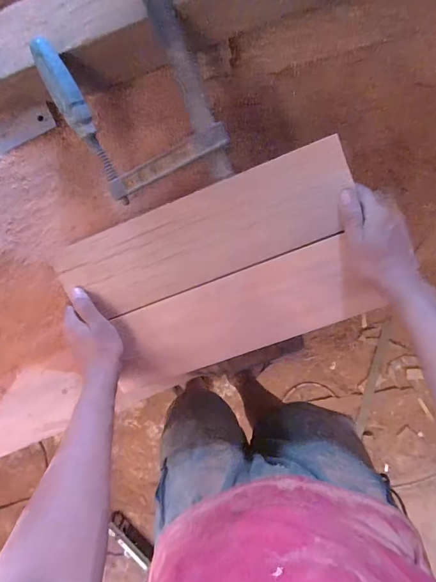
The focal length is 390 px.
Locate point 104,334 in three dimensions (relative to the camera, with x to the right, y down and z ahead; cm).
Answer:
(-14.6, 5.6, 49.7)

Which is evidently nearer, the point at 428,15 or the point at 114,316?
the point at 114,316

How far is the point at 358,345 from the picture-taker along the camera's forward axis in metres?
1.364

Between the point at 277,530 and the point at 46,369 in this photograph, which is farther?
the point at 46,369

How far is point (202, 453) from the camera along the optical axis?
23.63 inches

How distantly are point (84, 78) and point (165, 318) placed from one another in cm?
33.6

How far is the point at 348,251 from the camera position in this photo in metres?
0.465

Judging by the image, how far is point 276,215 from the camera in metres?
0.497

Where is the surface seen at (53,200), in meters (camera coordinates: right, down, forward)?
(-0.231, -0.127, 0.541)

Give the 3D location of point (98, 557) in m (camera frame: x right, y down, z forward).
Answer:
(-0.105, 0.233, 0.338)

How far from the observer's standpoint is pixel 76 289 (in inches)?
20.16

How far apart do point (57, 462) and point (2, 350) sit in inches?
11.48

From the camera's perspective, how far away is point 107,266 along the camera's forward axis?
514 millimetres

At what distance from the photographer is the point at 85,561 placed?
1.075 feet

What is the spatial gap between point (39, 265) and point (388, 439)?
4.407 feet

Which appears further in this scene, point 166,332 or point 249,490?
point 166,332

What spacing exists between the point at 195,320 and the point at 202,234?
0.123 m

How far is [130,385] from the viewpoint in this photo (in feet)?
1.854

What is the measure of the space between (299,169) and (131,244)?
9.28 inches

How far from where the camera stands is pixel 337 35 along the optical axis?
695 millimetres

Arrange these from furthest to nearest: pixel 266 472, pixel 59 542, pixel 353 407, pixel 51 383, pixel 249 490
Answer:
pixel 353 407 → pixel 51 383 → pixel 266 472 → pixel 249 490 → pixel 59 542

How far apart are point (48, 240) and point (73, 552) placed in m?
0.385

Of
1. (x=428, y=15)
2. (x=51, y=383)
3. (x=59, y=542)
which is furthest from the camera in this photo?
(x=428, y=15)
